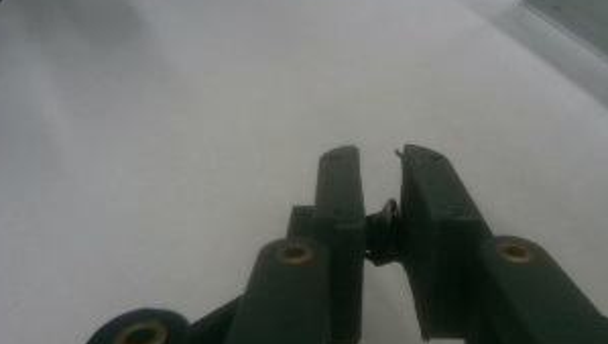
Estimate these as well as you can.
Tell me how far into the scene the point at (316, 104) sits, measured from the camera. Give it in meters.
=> 0.175 m
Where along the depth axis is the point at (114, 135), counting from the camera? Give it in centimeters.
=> 17.7 cm
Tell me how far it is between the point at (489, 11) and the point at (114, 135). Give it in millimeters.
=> 170 mm
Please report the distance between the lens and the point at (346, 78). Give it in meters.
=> 0.180 m
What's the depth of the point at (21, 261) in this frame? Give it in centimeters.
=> 15.2 cm
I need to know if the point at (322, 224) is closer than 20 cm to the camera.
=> yes
